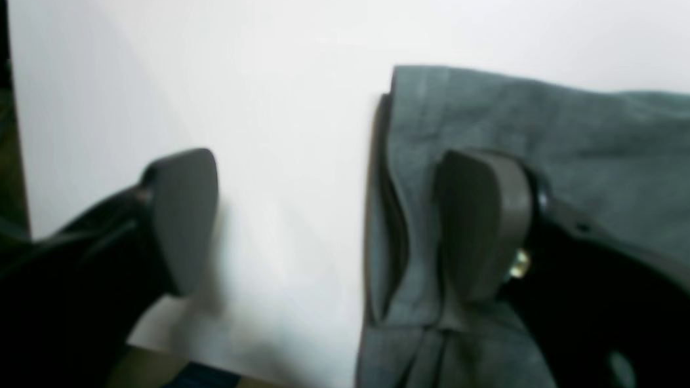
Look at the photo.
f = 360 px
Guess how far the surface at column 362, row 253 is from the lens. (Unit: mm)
About 149 millimetres
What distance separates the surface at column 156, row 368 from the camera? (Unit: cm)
About 106.5 centimetres
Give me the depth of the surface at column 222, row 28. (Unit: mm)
About 139 millimetres
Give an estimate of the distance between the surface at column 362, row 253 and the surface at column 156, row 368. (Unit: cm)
About 120.0 centimetres
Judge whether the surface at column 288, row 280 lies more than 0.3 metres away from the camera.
No
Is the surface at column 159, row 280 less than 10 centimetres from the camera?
Yes
